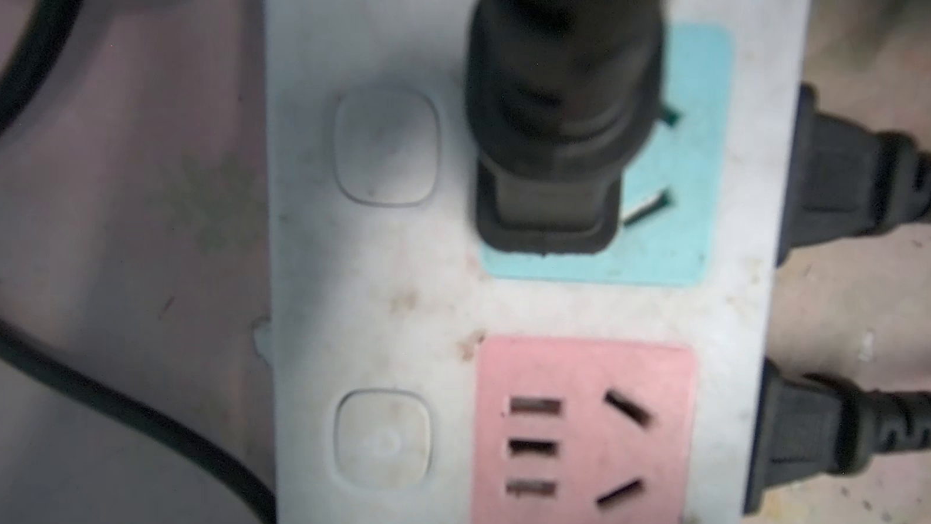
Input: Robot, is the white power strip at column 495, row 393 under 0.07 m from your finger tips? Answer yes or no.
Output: Yes
